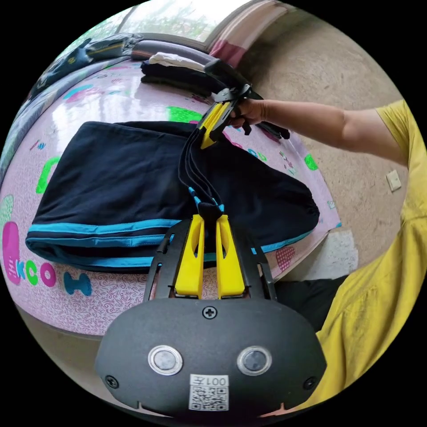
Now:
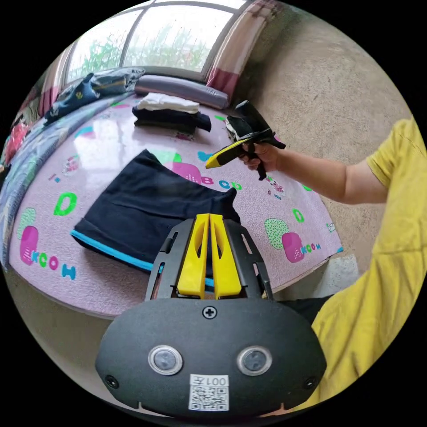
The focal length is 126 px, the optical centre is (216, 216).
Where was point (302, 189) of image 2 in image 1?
[306, 167]
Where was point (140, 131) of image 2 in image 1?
[147, 88]
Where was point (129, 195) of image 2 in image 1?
[163, 150]
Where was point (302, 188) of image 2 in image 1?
[306, 167]
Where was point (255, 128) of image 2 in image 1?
moved
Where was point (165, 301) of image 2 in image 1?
on the gripper
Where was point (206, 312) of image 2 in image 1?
on the gripper
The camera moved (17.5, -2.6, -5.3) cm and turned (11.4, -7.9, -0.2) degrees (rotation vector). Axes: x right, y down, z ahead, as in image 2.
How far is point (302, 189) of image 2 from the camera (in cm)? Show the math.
Match in image 1: (306, 167)
Lens distortion: too large to triangulate
Estimated depth ≈ 83.4 cm
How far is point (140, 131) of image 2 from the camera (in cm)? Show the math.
Match in image 1: (147, 88)
Lens distortion: too large to triangulate
Estimated depth ≈ 51.9 cm
